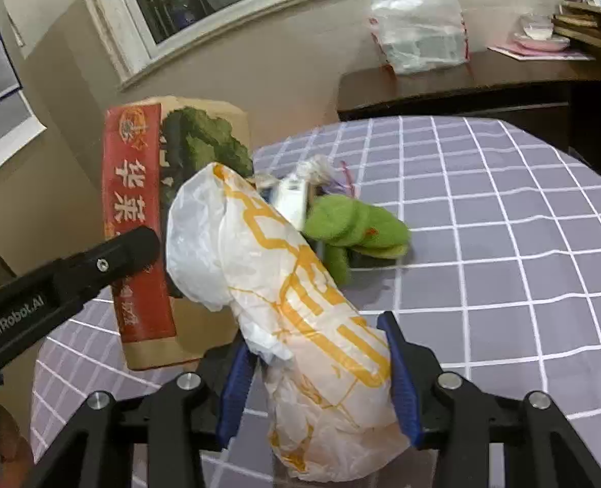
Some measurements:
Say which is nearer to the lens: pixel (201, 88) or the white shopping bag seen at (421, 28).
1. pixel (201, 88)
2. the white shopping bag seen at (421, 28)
2

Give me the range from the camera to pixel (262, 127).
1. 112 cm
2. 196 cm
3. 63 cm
1

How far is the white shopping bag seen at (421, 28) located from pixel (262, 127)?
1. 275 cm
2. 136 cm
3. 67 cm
3

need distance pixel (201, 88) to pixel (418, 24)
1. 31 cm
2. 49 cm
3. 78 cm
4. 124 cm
3

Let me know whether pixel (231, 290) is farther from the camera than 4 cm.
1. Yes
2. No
1

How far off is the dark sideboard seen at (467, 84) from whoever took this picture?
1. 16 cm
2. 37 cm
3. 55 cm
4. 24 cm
3

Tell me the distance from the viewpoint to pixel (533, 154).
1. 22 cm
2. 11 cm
1

